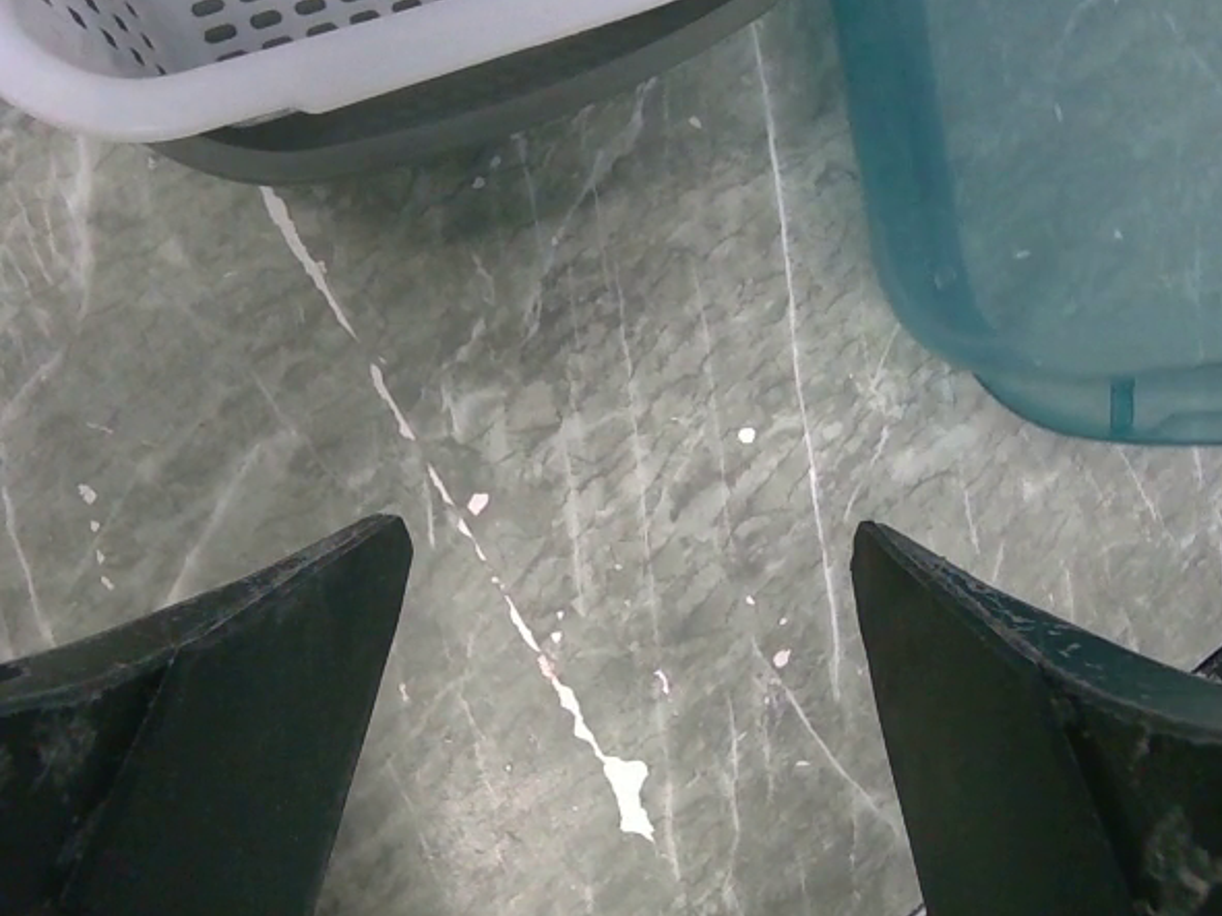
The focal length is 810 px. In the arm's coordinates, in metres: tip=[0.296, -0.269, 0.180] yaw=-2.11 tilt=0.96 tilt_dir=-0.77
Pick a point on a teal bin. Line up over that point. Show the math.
Teal bin: pixel (1086, 120)
Where the gripper would land: (533, 514)
Gap right in the picture ≈ 0.267 m
Gap up in the picture ≈ 0.187 m
Picture right, in the arm's axes = (cos(yaw), sin(yaw)) = (cos(-2.11), sin(-2.11)) = (-0.513, -0.858)
Picture up, in the arm's axes = (-sin(yaw), cos(yaw)) = (0.858, -0.513)
Move = gap right × picture right + gap up × picture up = 0.267 × (-0.513, -0.858) + 0.187 × (0.858, -0.513) = (0.023, -0.325) m
Target = tip + move = (0.296, -0.269) + (0.023, -0.325) = (0.319, -0.594) m
Length of the move = √(0.023² + (-0.325)²) = 0.326 m
Lined up to begin with (within 0.02 m)? 0.326 ≥ 0.02, so no
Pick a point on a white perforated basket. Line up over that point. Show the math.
White perforated basket: pixel (145, 42)
Where the gripper would land: (533, 514)
Gap right in the picture ≈ -0.129 m
Gap up in the picture ≈ 0.153 m
Picture right, in the arm's axes = (cos(yaw), sin(yaw)) = (cos(-2.11), sin(-2.11)) = (-0.513, -0.858)
Picture up, in the arm's axes = (-sin(yaw), cos(yaw)) = (0.858, -0.513)
Move = gap right × picture right + gap up × picture up = -0.129 × (-0.513, -0.858) + 0.153 × (0.858, -0.513) = (0.197, 0.032) m
Target = tip + move = (0.296, -0.269) + (0.197, 0.032) = (0.493, -0.237) m
Length of the move = √(0.197² + 0.032²) = 0.200 m
Lined up to begin with (within 0.02 m)? 0.200 ≥ 0.02, so no
